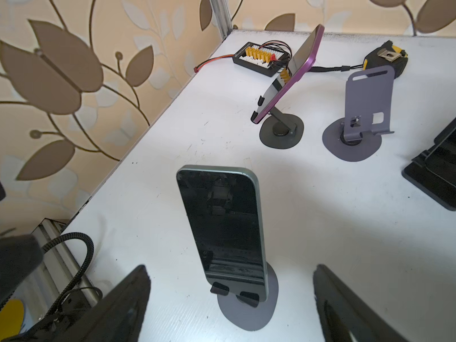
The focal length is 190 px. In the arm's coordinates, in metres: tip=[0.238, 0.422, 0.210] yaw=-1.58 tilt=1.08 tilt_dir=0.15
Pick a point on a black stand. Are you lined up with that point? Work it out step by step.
Black stand: pixel (282, 130)
Where the gripper would land if it went straight down: (263, 288)
Error right in the image ≈ 0.051 m
Error up in the image ≈ 0.248 m
Image right, in the arm's axes = (cos(yaw), sin(yaw)) = (cos(-1.58), sin(-1.58)) = (-0.009, -1.000)
Image up, in the arm's axes = (-sin(yaw), cos(yaw)) = (1.000, -0.009)
Move = error right × image right + error up × image up = 0.051 × (-0.009, -1.000) + 0.248 × (1.000, -0.009) = (0.248, -0.053) m
Target = tip + move = (0.238, 0.422) + (0.248, -0.053) = (0.486, 0.369) m
Length of the move = √(0.248² + (-0.053)²) = 0.254 m
Lined up (within 0.02 m)? 0.254 ≥ 0.02, so no
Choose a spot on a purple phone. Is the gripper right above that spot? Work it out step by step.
Purple phone: pixel (303, 59)
Where the gripper would land if it went straight down: (263, 288)
Error right in the image ≈ 0.079 m
Error up in the image ≈ 0.216 m
Image right, in the arm's axes = (cos(yaw), sin(yaw)) = (cos(-1.58), sin(-1.58)) = (-0.009, -1.000)
Image up, in the arm's axes = (-sin(yaw), cos(yaw)) = (1.000, -0.009)
Move = error right × image right + error up × image up = 0.079 × (-0.009, -1.000) + 0.216 × (1.000, -0.009) = (0.215, -0.081) m
Target = tip + move = (0.238, 0.422) + (0.215, -0.081) = (0.453, 0.341) m
Length of the move = √(0.215² + (-0.081)²) = 0.230 m
Lined up (within 0.02 m)? 0.230 ≥ 0.02, so no
